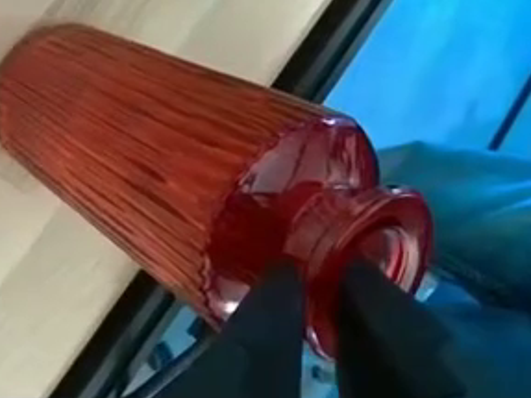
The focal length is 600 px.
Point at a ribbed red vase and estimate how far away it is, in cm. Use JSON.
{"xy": [219, 173], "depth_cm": 11.7}
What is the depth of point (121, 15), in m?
0.199
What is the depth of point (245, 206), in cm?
11.5
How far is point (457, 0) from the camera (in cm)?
159.1
